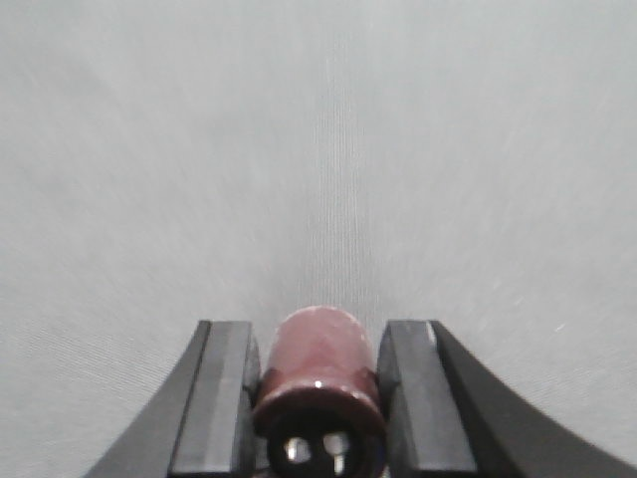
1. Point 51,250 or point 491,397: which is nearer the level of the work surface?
point 51,250
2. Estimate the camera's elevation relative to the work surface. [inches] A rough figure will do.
11 in
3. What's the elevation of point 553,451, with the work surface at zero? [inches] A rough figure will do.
8 in
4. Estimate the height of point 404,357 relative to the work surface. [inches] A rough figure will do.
8 in
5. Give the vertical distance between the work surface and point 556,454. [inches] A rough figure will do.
8 in
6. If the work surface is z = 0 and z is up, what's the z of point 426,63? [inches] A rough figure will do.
0 in
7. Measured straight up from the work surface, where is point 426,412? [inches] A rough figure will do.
8 in
